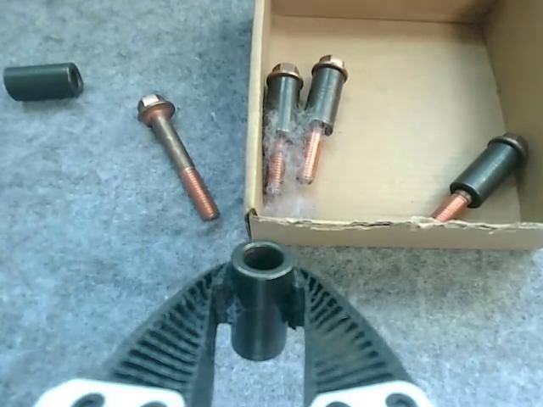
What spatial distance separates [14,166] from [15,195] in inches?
0.66

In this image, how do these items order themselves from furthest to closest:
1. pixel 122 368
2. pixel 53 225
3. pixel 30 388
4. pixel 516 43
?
pixel 516 43
pixel 53 225
pixel 30 388
pixel 122 368

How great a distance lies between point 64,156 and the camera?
0.206 meters

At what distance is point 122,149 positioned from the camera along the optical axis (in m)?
0.209

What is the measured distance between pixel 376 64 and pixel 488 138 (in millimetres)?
79

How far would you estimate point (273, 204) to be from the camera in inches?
7.72

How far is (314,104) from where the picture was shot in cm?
20.4

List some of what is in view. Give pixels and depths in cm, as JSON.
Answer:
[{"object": "black sleeve", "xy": [264, 318], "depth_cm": 11.5}, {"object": "cardboard box", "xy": [372, 227], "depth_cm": 15.1}]

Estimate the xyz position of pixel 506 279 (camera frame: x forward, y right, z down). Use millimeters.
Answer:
(196, 115, 39)

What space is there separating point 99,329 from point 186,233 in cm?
5.8

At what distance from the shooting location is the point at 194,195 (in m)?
0.195

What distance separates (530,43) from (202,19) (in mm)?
191

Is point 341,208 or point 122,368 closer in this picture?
point 122,368

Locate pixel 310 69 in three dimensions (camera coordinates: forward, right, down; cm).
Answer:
(23.2, 1.8, -8.2)

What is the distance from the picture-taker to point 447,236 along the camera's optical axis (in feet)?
0.560

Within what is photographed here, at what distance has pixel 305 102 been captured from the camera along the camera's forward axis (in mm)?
223

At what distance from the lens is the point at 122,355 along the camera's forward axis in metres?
0.082

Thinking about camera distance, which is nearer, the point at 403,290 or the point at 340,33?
the point at 403,290
